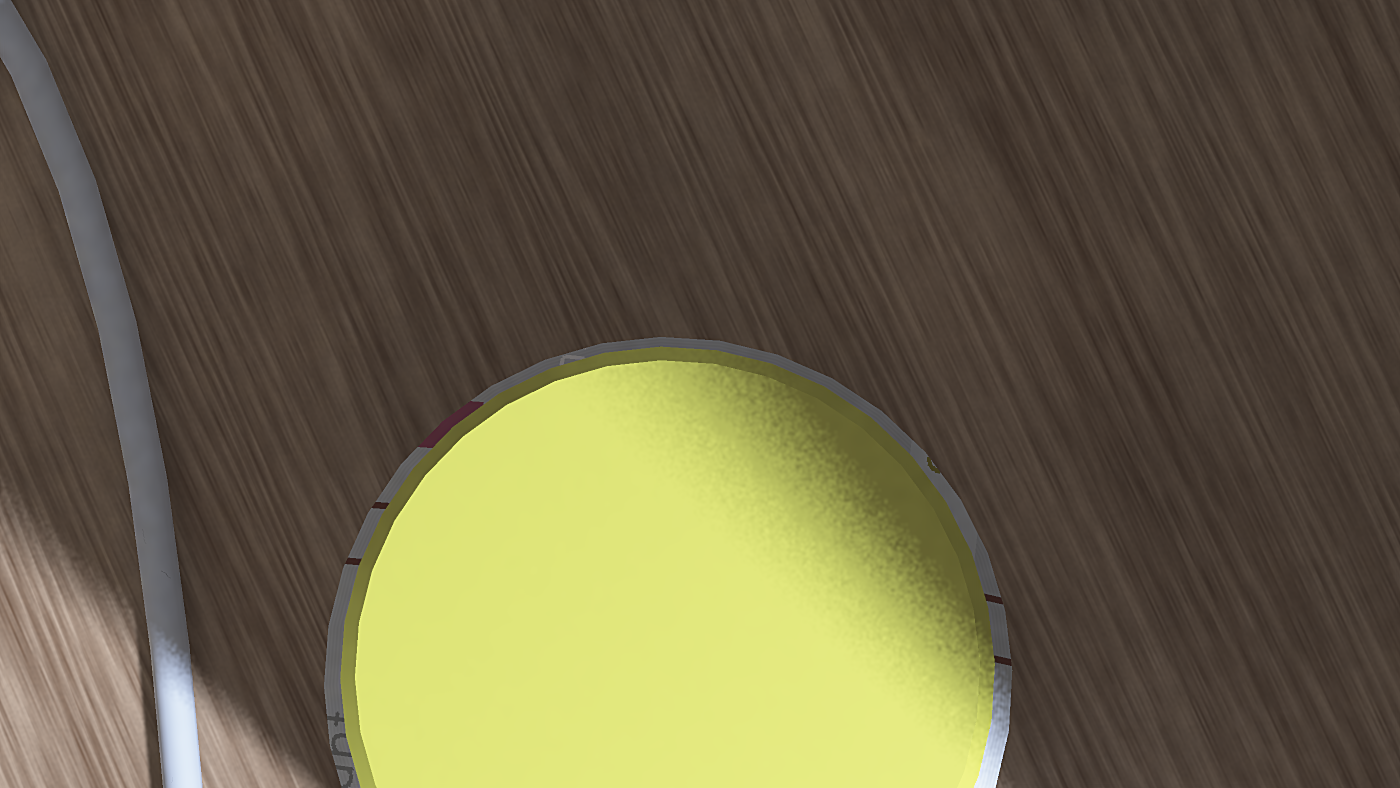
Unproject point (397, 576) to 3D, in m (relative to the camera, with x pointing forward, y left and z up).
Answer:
(0.530, 0.038, -0.023)

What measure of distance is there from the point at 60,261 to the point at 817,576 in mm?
174

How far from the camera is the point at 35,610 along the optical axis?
64.8 cm

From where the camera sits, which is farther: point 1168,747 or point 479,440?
point 1168,747

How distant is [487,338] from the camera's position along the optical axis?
0.653m

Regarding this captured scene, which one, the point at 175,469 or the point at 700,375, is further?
the point at 175,469

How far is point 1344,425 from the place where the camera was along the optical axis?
0.652 m

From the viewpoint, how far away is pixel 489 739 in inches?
20.76

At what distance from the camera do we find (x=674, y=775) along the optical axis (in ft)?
1.728

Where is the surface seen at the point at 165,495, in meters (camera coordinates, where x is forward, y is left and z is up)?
(0.646, 0.082, -0.016)

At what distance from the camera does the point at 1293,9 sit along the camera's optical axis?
659mm

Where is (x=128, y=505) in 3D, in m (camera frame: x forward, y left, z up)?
(0.650, 0.088, -0.017)

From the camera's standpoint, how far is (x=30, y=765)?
0.645 m

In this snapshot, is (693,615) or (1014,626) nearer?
(693,615)

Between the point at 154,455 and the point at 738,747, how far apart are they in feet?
0.498

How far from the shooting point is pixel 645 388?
0.532 meters

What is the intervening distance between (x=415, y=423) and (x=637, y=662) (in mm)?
131

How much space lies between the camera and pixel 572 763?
527 millimetres

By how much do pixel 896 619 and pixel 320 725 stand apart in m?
0.145

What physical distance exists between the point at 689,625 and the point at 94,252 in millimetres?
159
